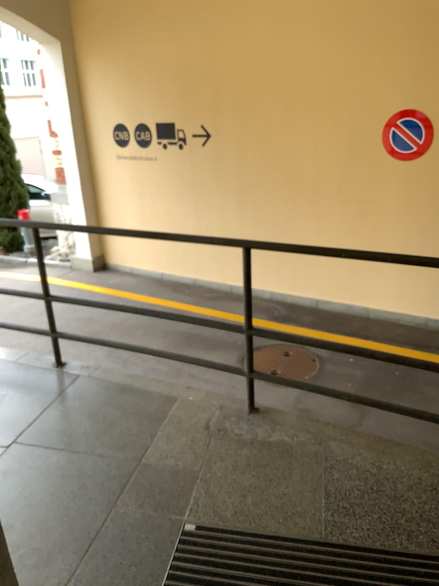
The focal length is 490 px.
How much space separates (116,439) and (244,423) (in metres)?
0.64

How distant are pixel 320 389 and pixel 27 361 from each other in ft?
6.57

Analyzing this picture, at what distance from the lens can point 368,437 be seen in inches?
93.3

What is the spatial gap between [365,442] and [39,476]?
151 centimetres

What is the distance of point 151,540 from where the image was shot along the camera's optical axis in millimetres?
1859

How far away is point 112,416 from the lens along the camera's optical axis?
2.60 meters

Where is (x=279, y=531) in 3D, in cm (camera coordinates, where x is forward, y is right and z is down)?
(186, 23, 93)

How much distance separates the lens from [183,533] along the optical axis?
188cm

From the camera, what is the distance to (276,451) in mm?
2295

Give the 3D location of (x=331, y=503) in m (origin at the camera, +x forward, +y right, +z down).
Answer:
(1.98, 0.45, 0.87)

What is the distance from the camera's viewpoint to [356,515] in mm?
1916

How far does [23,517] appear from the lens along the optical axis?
1979mm

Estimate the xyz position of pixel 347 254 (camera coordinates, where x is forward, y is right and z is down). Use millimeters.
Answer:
(2230, 586, -147)

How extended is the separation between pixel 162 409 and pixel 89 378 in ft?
2.04

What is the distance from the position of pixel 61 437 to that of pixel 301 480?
119 cm

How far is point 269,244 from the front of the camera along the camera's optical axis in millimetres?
2219

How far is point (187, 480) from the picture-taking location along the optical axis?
2.13 metres
